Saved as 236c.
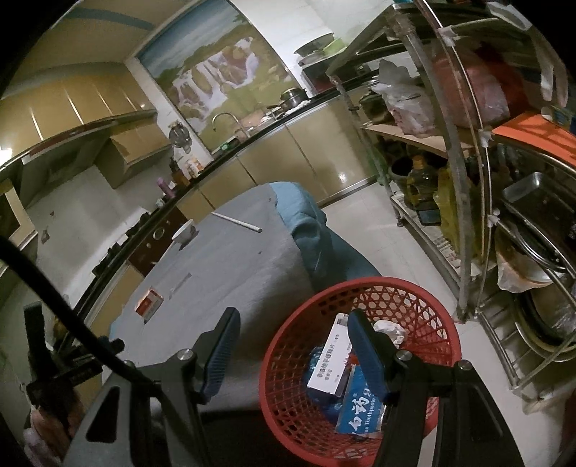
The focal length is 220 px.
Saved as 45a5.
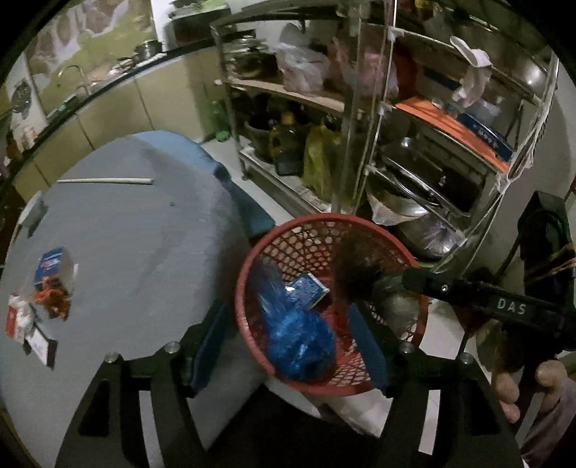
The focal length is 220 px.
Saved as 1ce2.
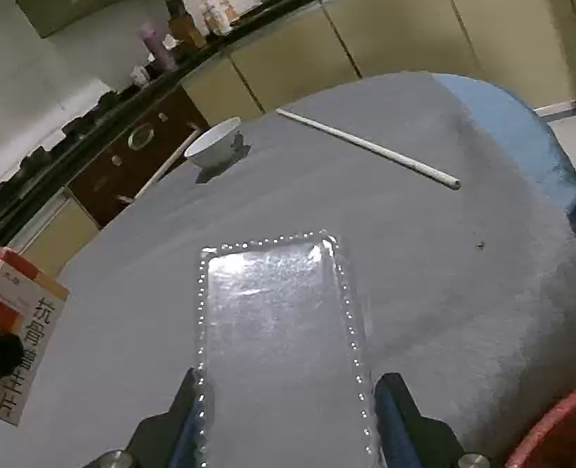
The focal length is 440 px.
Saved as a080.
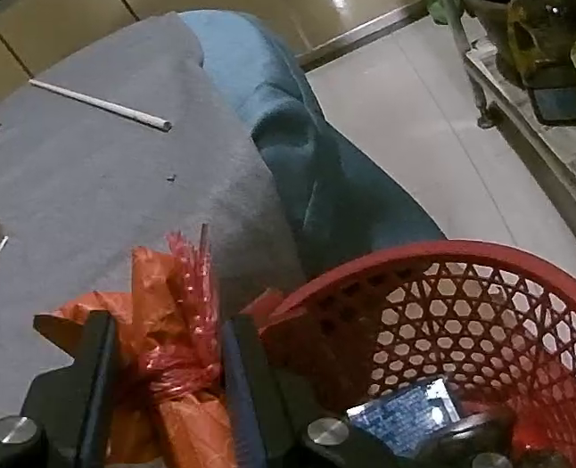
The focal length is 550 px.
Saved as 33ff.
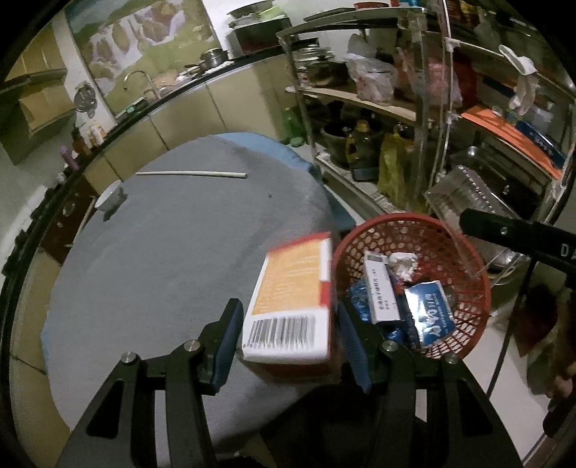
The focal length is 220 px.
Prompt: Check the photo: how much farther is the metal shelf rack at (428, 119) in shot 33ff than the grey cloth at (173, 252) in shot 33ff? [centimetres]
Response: Something like 6.4 cm.

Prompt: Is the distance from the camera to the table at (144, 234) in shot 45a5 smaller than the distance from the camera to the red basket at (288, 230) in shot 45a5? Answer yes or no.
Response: Yes.

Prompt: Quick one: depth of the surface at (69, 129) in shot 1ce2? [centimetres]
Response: Close to 126.1 cm.

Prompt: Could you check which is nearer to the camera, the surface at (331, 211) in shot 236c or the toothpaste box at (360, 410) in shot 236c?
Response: That would be the toothpaste box at (360, 410) in shot 236c.

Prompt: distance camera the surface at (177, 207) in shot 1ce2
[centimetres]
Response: Roughly 73.1 cm from the viewpoint.

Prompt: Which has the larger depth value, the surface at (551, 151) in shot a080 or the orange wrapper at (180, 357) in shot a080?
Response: The surface at (551, 151) in shot a080 is the more distant one.

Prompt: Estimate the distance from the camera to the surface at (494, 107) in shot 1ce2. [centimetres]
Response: 44.6 cm or so.

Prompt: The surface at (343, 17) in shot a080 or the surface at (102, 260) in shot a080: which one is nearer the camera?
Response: The surface at (102, 260) in shot a080 is nearer.

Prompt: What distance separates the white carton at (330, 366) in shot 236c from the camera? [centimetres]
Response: Roughly 26.1 cm from the viewpoint.

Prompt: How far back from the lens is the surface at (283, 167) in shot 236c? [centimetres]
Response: Looks like 156.5 cm.

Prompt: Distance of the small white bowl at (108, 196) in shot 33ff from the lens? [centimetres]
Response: 47.9 cm, roughly.

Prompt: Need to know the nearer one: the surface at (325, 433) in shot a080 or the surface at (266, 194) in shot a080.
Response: The surface at (325, 433) in shot a080 is closer.

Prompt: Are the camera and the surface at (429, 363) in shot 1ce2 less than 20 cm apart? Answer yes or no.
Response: No.

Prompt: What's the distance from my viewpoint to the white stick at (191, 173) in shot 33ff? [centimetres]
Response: 47.0 cm or so.

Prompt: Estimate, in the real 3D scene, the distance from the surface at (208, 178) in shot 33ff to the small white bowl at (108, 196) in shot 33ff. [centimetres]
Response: About 36.1 cm.

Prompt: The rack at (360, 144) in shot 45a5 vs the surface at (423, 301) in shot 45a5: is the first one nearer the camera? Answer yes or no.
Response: No.

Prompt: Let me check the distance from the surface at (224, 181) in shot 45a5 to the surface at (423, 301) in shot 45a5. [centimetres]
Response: Close to 32.5 cm.

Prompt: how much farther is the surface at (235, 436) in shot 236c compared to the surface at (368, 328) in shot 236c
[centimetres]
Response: The surface at (235, 436) in shot 236c is farther by 11.7 cm.

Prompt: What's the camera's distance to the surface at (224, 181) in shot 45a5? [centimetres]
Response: 31.1 cm, roughly.

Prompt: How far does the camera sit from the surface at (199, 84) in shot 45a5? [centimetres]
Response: Somewhere near 110.3 cm.

